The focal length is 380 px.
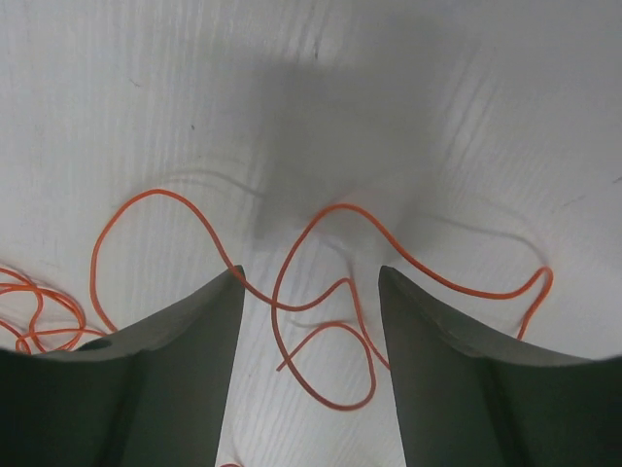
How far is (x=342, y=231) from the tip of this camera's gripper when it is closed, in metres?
0.025

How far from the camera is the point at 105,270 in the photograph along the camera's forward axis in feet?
0.595

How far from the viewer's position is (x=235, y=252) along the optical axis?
16.6cm

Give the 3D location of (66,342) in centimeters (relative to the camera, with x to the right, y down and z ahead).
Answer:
(-13.8, 5.9, 21.1)

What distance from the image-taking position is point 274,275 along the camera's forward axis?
0.170 meters

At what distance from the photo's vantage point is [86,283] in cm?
18.7

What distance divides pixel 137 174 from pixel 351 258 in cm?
9.5

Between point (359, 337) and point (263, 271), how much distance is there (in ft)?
0.182

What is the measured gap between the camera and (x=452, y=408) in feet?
0.235

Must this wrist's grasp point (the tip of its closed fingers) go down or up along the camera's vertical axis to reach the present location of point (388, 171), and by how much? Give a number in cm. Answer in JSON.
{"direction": "up", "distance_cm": 4.2}

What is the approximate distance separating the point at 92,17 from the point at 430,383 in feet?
0.506

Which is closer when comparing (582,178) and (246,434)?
(582,178)

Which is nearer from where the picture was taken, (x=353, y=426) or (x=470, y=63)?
(x=470, y=63)

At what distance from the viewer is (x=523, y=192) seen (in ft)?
0.449

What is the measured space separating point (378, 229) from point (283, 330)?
71 millimetres

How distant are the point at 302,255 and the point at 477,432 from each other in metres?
0.107

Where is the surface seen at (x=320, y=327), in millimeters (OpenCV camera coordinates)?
(4, 42, 180)

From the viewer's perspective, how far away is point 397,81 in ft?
0.410

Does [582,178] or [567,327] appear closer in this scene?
[582,178]

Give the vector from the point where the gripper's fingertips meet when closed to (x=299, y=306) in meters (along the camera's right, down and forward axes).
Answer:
(-0.004, 0.014, 0.027)

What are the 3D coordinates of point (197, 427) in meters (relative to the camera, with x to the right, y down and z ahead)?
(-0.028, 0.047, 0.093)

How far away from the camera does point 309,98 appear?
13.1cm

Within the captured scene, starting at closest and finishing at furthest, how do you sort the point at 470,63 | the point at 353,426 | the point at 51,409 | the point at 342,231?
the point at 51,409
the point at 470,63
the point at 342,231
the point at 353,426

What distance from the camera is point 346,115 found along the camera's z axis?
132 mm

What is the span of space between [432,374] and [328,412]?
143 millimetres

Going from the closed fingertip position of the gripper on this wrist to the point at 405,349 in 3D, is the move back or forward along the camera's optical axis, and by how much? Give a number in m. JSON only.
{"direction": "back", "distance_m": 0.042}

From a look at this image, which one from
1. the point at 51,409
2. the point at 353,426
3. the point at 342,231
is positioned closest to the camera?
the point at 51,409
